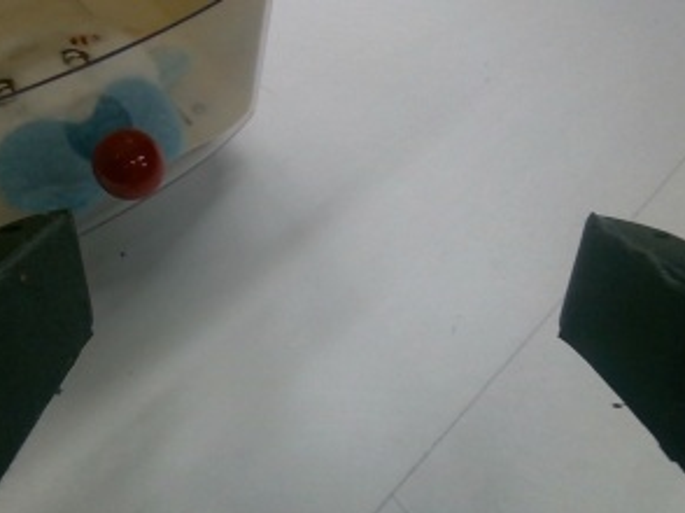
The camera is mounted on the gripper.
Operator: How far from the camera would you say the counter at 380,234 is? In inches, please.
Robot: 7.7 in.
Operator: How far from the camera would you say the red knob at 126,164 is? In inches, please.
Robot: 4.7 in.
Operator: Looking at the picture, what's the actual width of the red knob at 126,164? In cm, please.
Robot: 1.7 cm.
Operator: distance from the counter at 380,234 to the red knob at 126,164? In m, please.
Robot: 0.105 m.
